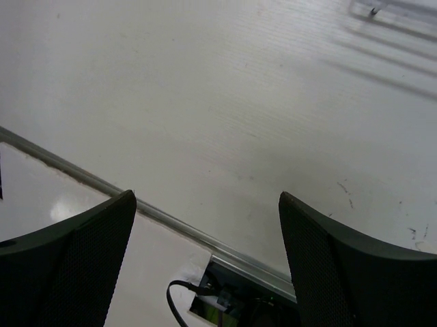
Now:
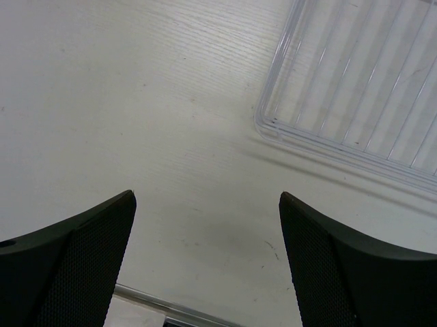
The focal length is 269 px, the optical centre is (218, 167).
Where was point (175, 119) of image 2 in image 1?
[235, 18]
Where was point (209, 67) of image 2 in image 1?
out of view
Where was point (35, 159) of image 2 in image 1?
[89, 73]
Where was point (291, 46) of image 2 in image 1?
out of view
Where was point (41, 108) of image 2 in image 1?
[92, 14]
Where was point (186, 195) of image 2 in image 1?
[242, 117]
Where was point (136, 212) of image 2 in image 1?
[186, 136]
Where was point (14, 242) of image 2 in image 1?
on the gripper
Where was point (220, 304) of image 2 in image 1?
[274, 252]
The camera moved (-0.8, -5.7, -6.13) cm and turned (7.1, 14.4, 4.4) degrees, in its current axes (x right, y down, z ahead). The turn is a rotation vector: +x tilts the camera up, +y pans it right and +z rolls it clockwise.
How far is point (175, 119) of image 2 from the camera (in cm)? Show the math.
In image 1: (235, 18)
Lens distortion: small
Corrected for the turn = (235, 18) rotated by (-7.1, -14.4, -4.4) degrees = (158, 58)
Parallax in y = 58 − 119 = -61 px
Pixels from centre = 58 − 167 = -109 px
Depth = (focal length × move down − pixels from centre × move ahead) ÷ parallax = (269 × (-5.7) − (-109) × (-6.13)) ÷ (-61) = (-1533.3 − 668.17) ÷ (-61) = -2201.47 ÷ (-61) = 36.1 cm
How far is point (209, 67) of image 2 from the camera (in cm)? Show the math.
In image 1: out of view, so can't triangulate
Depth ≈ 33.7 cm
